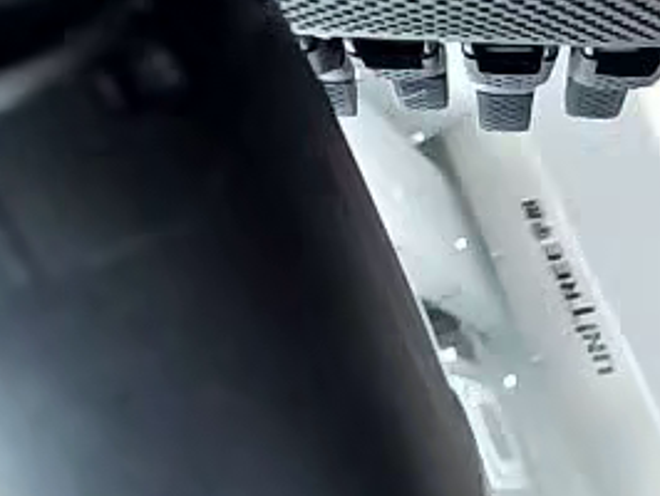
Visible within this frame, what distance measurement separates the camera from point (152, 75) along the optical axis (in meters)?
0.048

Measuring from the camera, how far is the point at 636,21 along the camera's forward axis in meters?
0.077

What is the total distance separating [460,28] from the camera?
8.3 cm

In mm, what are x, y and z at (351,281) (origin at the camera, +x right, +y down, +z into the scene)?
(2, 3, 58)

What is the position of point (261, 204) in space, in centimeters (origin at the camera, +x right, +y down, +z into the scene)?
(-0.4, -0.3, 5.2)

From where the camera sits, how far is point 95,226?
49mm

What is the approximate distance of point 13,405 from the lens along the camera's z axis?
0.053 meters

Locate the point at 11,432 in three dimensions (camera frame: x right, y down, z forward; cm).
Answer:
(-2.0, 1.2, 5.4)

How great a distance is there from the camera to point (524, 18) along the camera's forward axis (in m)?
0.080

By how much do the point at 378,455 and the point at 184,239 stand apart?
21mm

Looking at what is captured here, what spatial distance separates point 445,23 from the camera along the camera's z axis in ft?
0.272

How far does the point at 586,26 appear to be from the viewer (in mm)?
80

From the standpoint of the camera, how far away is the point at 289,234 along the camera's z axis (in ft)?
0.176
